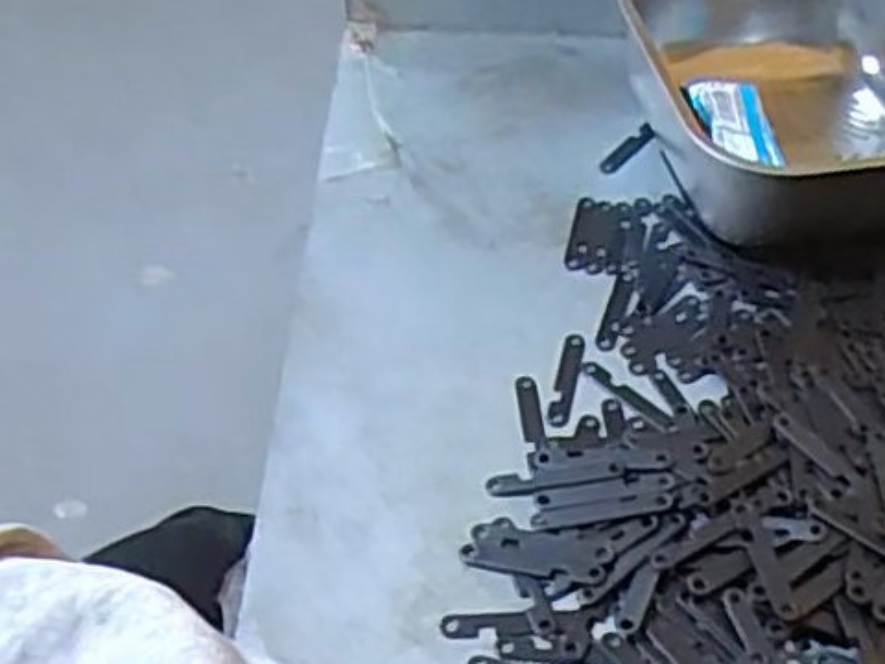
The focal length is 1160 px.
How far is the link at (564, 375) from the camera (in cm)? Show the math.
Edges: (577, 334), (554, 427)
Actual span ≈ 4.0 cm
Apparent span = √((577 - 554)² + (427 - 334)²) = 96 px
Distance = focal length · actual span / apparent span = 1160 · 4.0 / 96 = 48.3 cm
